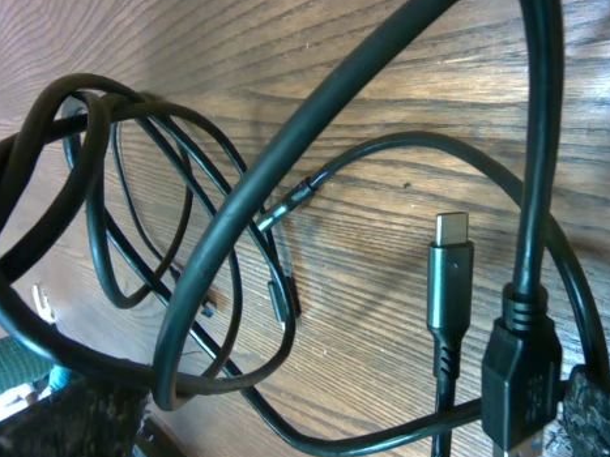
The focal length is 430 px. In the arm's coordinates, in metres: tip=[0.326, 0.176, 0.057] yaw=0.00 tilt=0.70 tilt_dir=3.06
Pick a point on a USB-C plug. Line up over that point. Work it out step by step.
USB-C plug: pixel (449, 264)
Going straight down, the gripper lands at: (488, 277)
Offset right in the picture ≈ 0.007 m, ignoring height (the point only appears left of the landing spot because of the viewpoint)
Offset up in the picture ≈ 0.023 m
Picture right, in the arm's axes = (cos(yaw), sin(yaw)) = (cos(0.00), sin(0.00)) = (1.000, 0.000)
Picture up, in the arm's axes = (-sin(yaw), cos(yaw)) = (0.000, 1.000)
Move = offset right × picture right + offset up × picture up = 0.007 × (1.000, 0.000) + 0.023 × (0.000, 1.000) = (0.007, 0.023) m
Goal = tip + move = (0.326, 0.176) + (0.007, 0.023) = (0.333, 0.199) m
Distance to move = √(0.007² + 0.023²) = 0.024 m
Lined up before the move (within 0.02 m)? 0.024 ≥ 0.02, so no
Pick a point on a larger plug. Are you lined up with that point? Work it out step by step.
Larger plug: pixel (519, 375)
Going straight down, the gripper lands at: (488, 277)
Offset right in the picture ≈ 0.030 m
Offset up in the picture ≈ 0.009 m, ignoring height (the point only appears below the landing spot because of the viewpoint)
Picture right, in the arm's axes = (cos(yaw), sin(yaw)) = (cos(0.00), sin(0.00)) = (1.000, 0.000)
Picture up, in the arm's axes = (-sin(yaw), cos(yaw)) = (0.000, 1.000)
Move = offset right × picture right + offset up × picture up = 0.030 × (1.000, 0.000) + 0.009 × (0.000, 1.000) = (0.030, 0.009) m
Goal = tip + move = (0.326, 0.176) + (0.030, 0.009) = (0.356, 0.185) m
Distance to move = √(0.030² + 0.009²) = 0.031 m
Lined up (within 0.02 m)? 0.031 ≥ 0.02, so no
